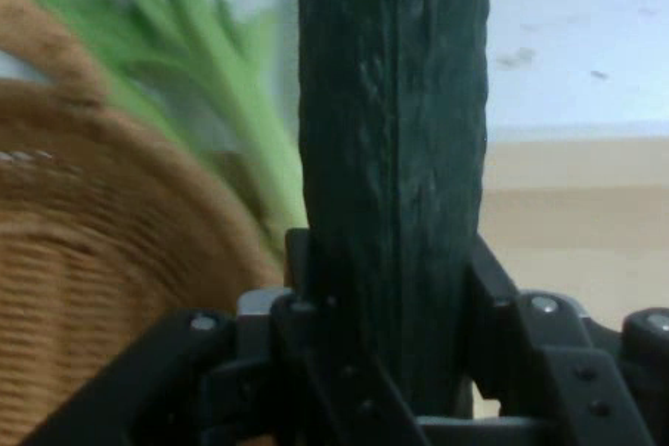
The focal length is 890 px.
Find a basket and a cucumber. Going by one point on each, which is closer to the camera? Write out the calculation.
Basket: at (15, 250), depth ≈ 37.8 cm
Cucumber: at (399, 61), depth ≈ 13.8 cm
Comparison: 13.8 < 37.8
Closer to the camera: cucumber
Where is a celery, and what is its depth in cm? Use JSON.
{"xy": [194, 45], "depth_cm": 38.6}
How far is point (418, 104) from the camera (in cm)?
14.0
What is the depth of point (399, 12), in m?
0.136
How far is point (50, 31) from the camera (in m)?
0.305
